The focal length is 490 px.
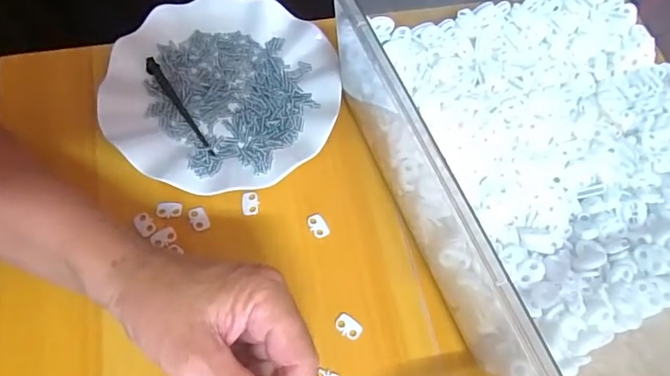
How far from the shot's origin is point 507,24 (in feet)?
1.324

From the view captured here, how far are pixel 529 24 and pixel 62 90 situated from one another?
1.354 feet

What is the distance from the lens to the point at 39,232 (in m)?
0.274

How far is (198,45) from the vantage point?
416mm

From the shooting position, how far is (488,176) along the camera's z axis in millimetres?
355

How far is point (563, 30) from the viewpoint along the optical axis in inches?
16.57

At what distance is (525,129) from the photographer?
370 mm

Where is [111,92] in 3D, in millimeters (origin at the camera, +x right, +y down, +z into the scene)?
(-174, -74, 378)

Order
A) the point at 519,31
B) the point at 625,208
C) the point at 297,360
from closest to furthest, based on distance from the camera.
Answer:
the point at 297,360, the point at 625,208, the point at 519,31

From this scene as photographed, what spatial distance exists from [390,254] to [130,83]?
0.810 ft

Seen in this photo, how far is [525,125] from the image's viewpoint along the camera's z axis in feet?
1.216

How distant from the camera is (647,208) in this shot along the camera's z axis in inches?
14.02

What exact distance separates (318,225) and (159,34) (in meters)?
0.210

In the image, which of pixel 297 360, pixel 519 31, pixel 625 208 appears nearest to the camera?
pixel 297 360

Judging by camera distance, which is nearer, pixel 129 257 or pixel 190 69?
pixel 129 257

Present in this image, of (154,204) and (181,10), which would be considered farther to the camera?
(181,10)

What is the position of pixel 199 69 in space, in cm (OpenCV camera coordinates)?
(-11.5, -10.1, 41.1)

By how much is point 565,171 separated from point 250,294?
26.3 centimetres

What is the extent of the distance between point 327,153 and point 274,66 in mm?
91

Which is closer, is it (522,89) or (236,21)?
(522,89)

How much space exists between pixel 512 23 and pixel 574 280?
21.6cm

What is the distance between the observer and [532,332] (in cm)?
21.1

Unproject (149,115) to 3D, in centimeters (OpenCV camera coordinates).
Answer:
(-14.8, -5.8, 38.7)
